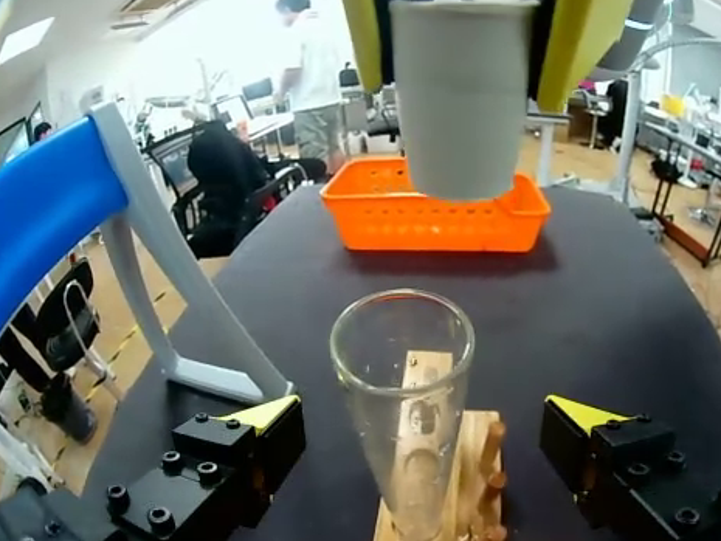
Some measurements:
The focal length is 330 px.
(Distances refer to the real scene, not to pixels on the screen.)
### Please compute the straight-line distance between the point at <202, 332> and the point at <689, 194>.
Approximately 4.21 m.

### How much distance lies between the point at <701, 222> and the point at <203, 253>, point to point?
About 3.66 m apart.

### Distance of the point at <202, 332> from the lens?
Somewhere near 0.38 m.

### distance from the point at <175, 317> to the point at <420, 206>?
They're about 1.77 m apart.

